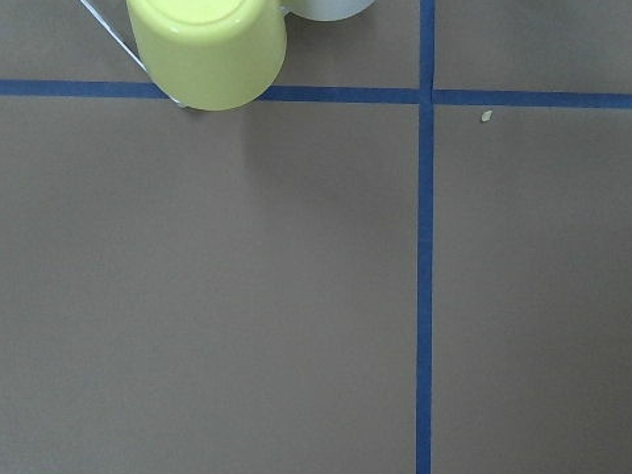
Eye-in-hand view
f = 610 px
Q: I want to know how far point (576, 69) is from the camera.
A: Roughly 40.5 centimeters
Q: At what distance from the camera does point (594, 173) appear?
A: Roughly 40.4 centimeters
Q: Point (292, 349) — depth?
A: Roughly 39.3 centimeters
